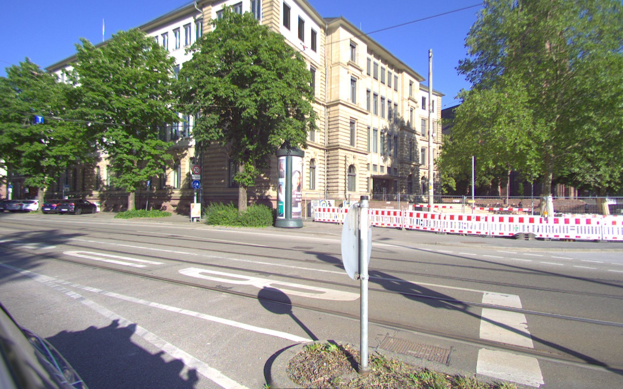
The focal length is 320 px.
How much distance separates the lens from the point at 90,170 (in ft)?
130

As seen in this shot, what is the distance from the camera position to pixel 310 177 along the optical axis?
32127mm

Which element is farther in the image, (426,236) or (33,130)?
(33,130)

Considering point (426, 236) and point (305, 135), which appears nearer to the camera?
point (426, 236)

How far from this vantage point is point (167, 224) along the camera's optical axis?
21794 millimetres

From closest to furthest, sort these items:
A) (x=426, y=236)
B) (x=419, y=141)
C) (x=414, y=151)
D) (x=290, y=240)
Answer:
(x=290, y=240) < (x=426, y=236) < (x=414, y=151) < (x=419, y=141)

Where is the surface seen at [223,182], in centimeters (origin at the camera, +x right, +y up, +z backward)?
(-722, 90, -2814)

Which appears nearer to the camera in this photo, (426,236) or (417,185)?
(426,236)

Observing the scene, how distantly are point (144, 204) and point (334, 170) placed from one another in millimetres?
20144

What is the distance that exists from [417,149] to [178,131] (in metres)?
32.5

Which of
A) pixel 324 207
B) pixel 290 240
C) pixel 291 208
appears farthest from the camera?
pixel 324 207

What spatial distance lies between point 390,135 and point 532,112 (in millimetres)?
18179

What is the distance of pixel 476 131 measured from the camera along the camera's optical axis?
25981 millimetres

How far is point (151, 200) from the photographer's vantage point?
33.3 metres

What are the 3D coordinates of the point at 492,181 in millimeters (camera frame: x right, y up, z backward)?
(40367, 2466, -70521)

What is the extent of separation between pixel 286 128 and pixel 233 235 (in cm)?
652

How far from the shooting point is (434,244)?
485 inches

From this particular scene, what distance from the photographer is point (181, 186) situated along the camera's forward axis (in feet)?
103

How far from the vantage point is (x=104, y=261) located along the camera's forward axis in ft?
25.8

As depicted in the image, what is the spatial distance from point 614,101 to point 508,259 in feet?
66.1

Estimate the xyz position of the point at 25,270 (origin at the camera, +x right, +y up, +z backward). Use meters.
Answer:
(-5.96, -1.59, -6.86)

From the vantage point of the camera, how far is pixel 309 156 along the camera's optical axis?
3110 cm

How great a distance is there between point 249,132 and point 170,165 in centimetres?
1548
